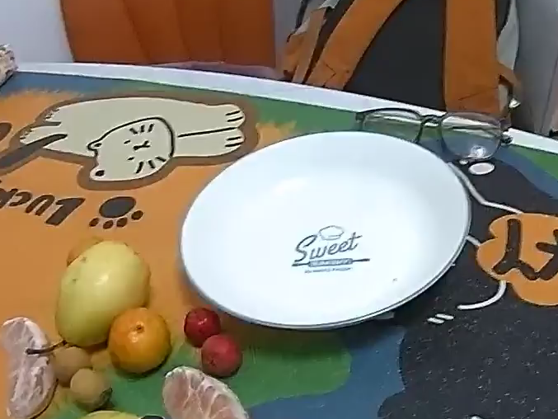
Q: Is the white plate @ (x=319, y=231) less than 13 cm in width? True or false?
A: False
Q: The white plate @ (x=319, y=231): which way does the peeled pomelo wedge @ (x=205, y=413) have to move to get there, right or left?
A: Right
